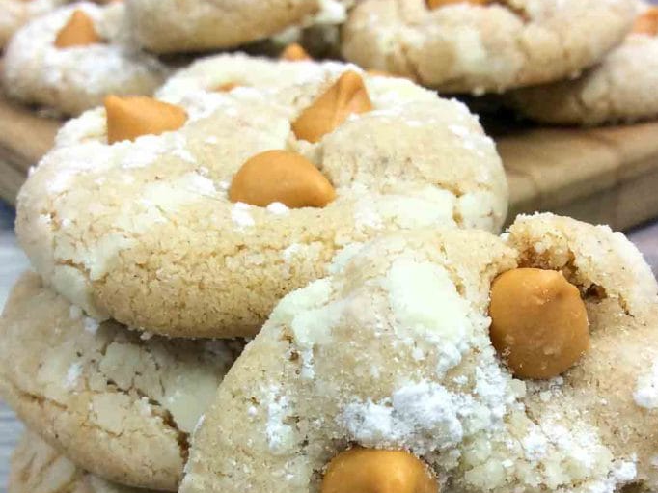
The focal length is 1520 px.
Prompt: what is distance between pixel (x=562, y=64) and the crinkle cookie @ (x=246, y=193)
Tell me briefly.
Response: Pixel (x=562, y=64) and the crinkle cookie @ (x=246, y=193) sit about 8.8 centimeters from each other.

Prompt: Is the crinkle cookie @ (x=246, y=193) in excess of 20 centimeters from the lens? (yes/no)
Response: No

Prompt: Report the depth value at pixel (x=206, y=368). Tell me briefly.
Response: The depth of pixel (x=206, y=368) is 16.6 centimeters.

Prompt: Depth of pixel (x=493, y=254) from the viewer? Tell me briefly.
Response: Looking through the camera, pixel (x=493, y=254) is about 14.6 centimeters away.

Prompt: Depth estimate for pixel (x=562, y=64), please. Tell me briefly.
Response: In camera coordinates, pixel (x=562, y=64) has a depth of 23.4 centimeters.

